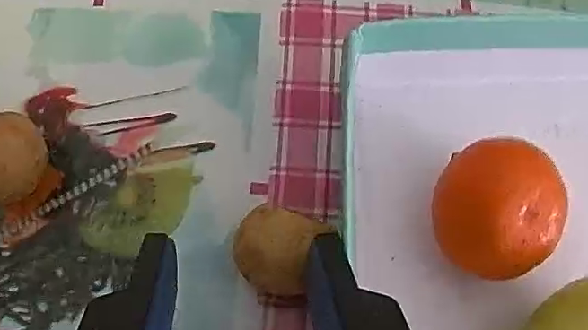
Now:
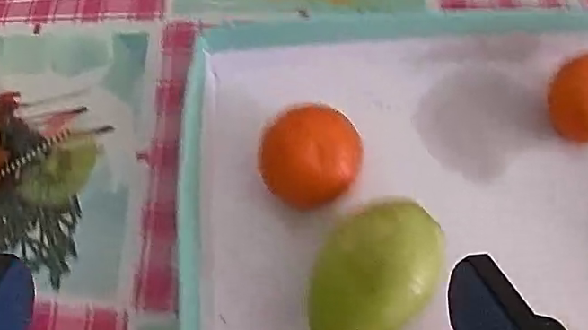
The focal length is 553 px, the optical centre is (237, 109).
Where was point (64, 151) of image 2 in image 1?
[144, 176]
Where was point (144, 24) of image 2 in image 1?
[255, 0]
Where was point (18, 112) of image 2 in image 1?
[74, 117]
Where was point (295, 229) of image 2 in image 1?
[472, 297]
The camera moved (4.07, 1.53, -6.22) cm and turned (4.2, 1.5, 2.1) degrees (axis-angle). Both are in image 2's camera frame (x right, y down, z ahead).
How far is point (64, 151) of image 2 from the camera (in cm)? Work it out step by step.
Same point in image 1: (144, 176)
Lens distortion: too large to triangulate
Estimated depth: about 22.0 cm
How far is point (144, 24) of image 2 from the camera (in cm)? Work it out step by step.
Same point in image 1: (255, 0)
Lens distortion: small
Corrected for the turn = (255, 0) rotated by (-4.2, -1.5, -2.1) degrees = (237, 41)
Parallax in x = 237 - 144 = 93 px
Pixels from centre = 237 - 237 = 0 px
Depth = (focal length * move right - pixels from centre * move ahead) / parallax = (553 * 4.07 - 0 * (-6.22)) / 93 = (2250.71 - 0) / 93 = 2250.71 / 93 = 24.2 cm
